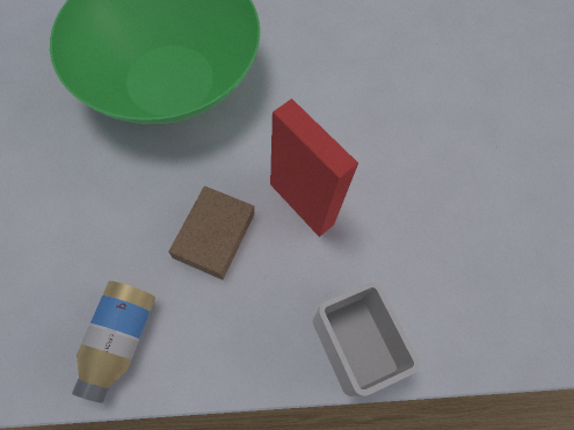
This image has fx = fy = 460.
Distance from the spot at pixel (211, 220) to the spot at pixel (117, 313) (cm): 13.3 cm
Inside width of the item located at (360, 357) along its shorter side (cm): 5.4 cm
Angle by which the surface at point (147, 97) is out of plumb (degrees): 90°
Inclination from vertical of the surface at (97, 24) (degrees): 35°
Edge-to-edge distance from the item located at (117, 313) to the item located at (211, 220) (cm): 4.7 cm
